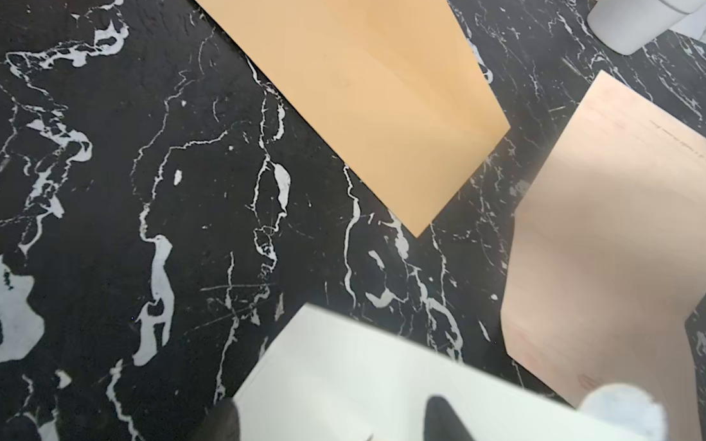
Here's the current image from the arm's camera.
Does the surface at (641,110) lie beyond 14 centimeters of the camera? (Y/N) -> Y
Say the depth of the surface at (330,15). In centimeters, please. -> Estimated at 31.5 centimeters.
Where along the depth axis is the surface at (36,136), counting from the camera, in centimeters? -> 18.9 centimeters from the camera.
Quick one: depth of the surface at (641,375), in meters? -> Maybe 0.274 meters.
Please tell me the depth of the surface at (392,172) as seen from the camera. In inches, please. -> Maybe 10.6 inches.
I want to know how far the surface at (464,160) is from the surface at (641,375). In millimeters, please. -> Straight line: 159 millimeters.
